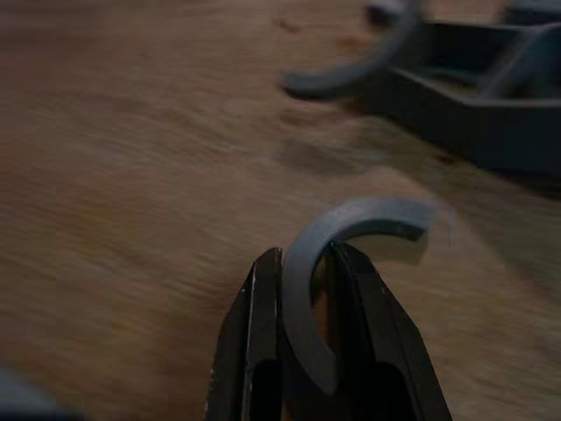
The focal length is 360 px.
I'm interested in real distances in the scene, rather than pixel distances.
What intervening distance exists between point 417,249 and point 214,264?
0.210ft

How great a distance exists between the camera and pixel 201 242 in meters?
0.120

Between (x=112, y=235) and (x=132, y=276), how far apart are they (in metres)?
0.021

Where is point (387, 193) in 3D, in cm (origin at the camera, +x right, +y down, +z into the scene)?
(3.7, -0.4, 12.3)

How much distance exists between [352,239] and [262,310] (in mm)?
45

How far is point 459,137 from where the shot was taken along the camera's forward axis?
120 millimetres

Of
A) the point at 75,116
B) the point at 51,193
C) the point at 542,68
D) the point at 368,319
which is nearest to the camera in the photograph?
the point at 368,319

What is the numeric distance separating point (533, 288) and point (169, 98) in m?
0.160

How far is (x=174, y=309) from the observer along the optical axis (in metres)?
0.107

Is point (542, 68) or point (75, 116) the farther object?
point (75, 116)

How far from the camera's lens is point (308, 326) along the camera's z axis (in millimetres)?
84

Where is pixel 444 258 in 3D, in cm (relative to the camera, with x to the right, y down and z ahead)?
(5.0, 1.6, 10.8)

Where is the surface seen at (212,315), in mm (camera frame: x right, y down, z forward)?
(-20, 32, 104)

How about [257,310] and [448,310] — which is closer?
[257,310]

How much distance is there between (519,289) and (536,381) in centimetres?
2.3

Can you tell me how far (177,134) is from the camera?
155 millimetres

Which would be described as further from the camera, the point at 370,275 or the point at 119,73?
the point at 119,73

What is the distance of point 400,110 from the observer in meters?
0.133

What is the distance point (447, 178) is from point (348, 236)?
0.043m

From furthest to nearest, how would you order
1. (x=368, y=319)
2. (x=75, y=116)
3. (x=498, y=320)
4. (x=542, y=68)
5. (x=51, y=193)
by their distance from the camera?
(x=75, y=116)
(x=51, y=193)
(x=542, y=68)
(x=498, y=320)
(x=368, y=319)

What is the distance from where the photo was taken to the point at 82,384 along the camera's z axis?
9.8 cm

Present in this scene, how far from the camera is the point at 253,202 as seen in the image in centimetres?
12.8

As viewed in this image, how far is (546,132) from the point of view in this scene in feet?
0.338
